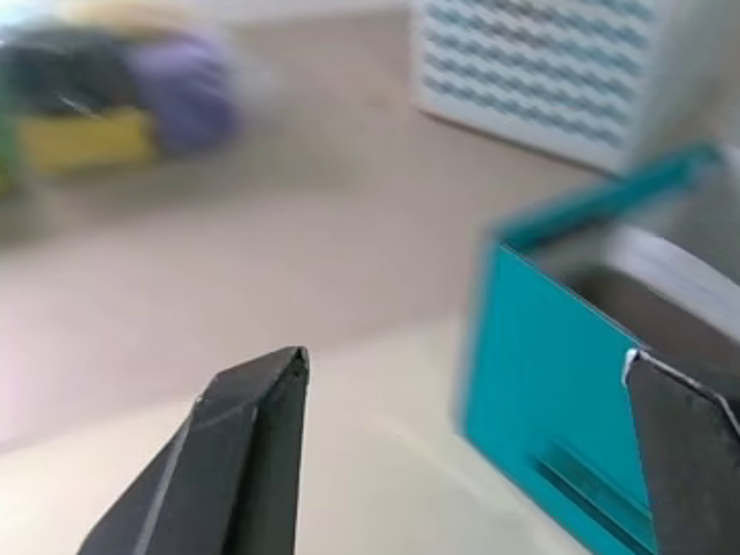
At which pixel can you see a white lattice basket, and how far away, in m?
[568,17], 0.431 m

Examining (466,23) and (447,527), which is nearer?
(447,527)

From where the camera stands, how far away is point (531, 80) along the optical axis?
469 mm

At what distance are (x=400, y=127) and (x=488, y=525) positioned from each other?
316 mm

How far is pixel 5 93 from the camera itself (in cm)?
41.8

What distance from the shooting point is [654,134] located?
48.8cm

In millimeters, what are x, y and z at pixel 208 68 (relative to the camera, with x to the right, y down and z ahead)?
(-91, -118, 469)

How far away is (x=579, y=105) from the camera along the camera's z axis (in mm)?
458

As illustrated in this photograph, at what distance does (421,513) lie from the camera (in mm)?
274

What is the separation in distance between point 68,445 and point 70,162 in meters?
0.21

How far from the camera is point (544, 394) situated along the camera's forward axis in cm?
25.9

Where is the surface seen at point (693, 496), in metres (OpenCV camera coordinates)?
(0.033, 0.022, 0.080)

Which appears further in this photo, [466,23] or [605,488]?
[466,23]

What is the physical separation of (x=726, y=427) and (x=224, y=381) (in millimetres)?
51

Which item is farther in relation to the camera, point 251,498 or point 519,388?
point 519,388

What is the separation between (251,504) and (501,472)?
23.8cm

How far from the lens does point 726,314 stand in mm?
244

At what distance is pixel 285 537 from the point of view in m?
0.08
